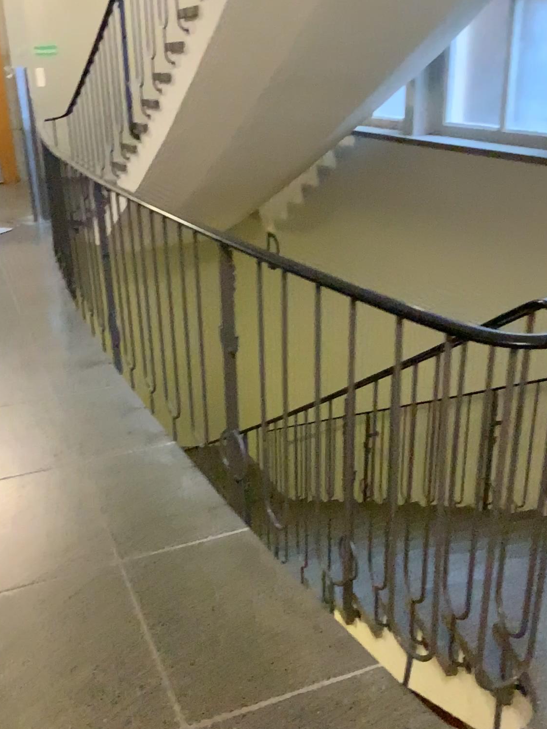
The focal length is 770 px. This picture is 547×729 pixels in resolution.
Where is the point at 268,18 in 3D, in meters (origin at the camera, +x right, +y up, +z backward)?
(-0.03, 1.70, -3.80)

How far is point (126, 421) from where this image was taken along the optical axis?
320 cm

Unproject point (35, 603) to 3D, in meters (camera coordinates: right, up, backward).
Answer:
(-0.66, -0.67, -2.12)

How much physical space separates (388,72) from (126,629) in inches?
146

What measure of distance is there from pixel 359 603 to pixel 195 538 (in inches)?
36.8

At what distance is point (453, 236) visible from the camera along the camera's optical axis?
503cm

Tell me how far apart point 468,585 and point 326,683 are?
41 centimetres

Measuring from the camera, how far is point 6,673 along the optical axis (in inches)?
73.9

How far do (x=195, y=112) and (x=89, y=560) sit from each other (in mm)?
3183

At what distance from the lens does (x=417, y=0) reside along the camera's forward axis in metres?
3.80

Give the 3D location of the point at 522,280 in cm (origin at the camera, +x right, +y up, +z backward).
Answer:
(145, 49, -455)

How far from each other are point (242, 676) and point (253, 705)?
0.10 metres

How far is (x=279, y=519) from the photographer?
3638 mm

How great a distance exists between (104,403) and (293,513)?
3.30 ft

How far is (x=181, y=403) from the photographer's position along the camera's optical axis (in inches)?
111

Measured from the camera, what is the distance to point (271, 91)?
176 inches

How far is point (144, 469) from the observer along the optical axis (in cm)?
281

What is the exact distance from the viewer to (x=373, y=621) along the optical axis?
2800 mm
